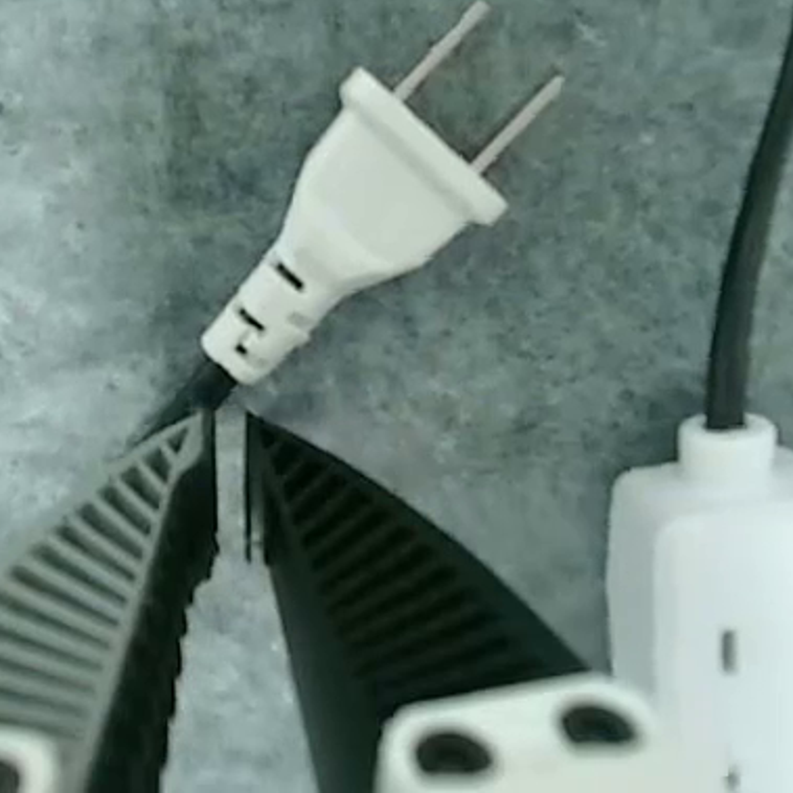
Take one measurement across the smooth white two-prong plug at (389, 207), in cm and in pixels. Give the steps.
True size ≈ 2.0 cm
Opposite edges: (303, 161), (448, 240)
Apparent size = √((448 - 303)² + (240 - 161)²) = 165 px
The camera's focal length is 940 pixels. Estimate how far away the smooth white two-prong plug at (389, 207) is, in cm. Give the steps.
Depth = focal length · true size / apparent size = 940 · 2.0 / 165 = 11.4 cm
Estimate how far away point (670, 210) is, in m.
0.124
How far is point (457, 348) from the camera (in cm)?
12.8
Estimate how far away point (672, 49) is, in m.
0.119
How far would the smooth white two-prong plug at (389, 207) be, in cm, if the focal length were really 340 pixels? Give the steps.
Depth = focal length · true size / apparent size = 340 · 2.0 / 165 = 4.1 cm
